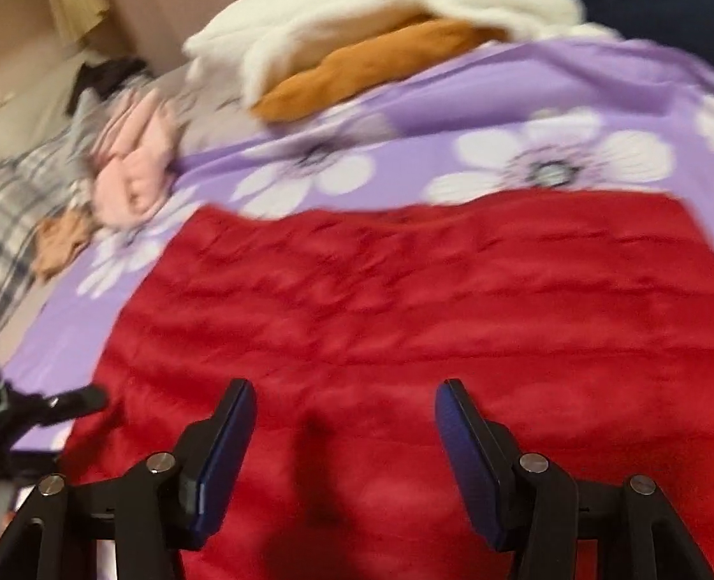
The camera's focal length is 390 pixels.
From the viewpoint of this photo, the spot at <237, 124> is 56.4 cm away.
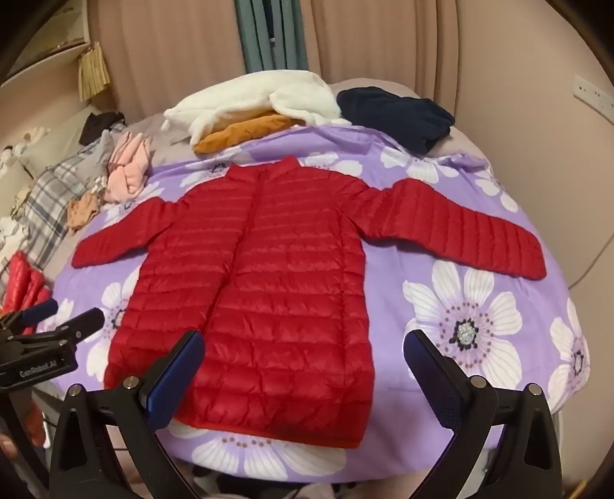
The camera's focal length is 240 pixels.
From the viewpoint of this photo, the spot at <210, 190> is 50.9 cm away.
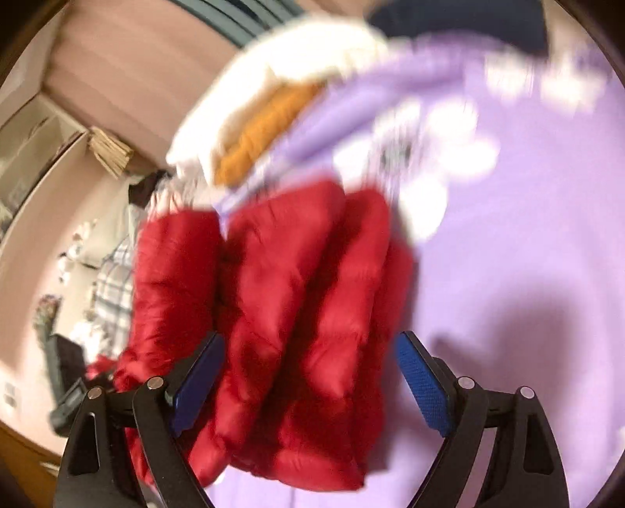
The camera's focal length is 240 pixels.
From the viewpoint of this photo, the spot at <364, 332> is 12.3 cm away.
